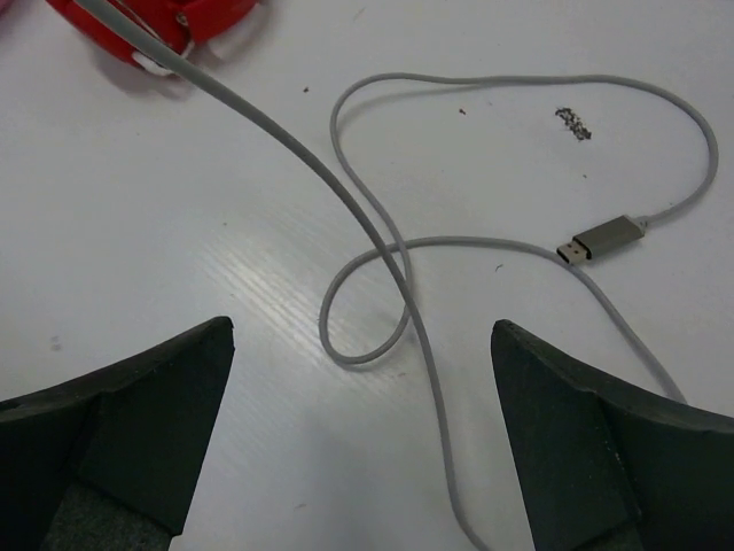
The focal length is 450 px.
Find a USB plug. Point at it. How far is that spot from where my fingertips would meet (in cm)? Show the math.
Where the fingertips would meet: at (359, 330), depth ≈ 14.9 cm
USB plug: at (607, 238), depth ≈ 25.3 cm
Ahead = object depth - fingertip depth = 25.3 - 14.9 = 10.4 cm
Right of the fingertips ≈ 13.6 cm
Down from the fingertips ≈ -3.8 cm
Distance = √(ahead² + right² + down²) = √(10.4² + 13.6² + (-3.8)²) = 17.5 cm
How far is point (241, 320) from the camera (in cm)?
24.8
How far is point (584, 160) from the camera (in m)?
0.278
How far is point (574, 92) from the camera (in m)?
0.298
